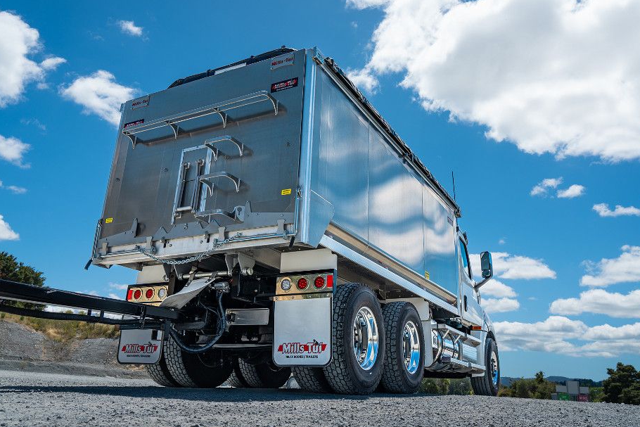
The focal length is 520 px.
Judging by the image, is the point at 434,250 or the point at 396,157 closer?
the point at 396,157

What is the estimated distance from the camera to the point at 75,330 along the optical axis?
55.8 ft

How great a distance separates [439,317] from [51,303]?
7169 millimetres

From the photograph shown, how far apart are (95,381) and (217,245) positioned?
13.3 feet

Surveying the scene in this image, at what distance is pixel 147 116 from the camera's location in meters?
6.64

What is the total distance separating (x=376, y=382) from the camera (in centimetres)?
609

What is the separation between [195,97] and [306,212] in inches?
88.9

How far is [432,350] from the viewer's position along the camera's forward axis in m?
8.56

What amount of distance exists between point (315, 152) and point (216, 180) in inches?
45.7

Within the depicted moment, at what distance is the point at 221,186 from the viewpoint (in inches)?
228

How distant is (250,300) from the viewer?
6097 millimetres

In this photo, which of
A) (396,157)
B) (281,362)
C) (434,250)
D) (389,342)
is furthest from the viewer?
(434,250)

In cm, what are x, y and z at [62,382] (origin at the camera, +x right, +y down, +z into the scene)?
(-343, 225, 692)

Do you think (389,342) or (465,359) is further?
(465,359)

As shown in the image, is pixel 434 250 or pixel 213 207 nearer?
pixel 213 207

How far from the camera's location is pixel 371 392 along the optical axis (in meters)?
6.32

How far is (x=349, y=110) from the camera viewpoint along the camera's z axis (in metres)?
6.60

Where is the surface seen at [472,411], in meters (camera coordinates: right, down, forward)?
(1.38, 1.80, 4.78)

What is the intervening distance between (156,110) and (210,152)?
1215 millimetres

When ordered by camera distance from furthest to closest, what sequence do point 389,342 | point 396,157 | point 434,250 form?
point 434,250 > point 396,157 > point 389,342

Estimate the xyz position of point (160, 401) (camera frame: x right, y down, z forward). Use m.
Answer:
(-1.27, 1.49, 4.12)

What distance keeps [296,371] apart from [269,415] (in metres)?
2.09

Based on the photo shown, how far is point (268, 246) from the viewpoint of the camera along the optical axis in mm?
5445
